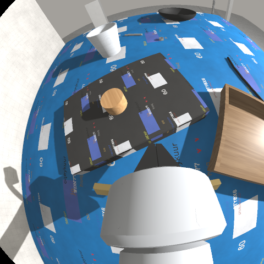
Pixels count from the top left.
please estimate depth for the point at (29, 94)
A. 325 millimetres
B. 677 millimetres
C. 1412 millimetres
A
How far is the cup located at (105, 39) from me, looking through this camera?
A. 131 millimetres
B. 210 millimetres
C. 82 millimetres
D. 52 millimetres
B
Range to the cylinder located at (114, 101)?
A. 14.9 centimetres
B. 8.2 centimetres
A
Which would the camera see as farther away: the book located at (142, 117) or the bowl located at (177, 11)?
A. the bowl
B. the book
A
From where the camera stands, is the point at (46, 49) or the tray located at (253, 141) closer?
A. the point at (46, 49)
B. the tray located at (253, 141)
B
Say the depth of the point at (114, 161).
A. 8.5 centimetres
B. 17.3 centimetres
B
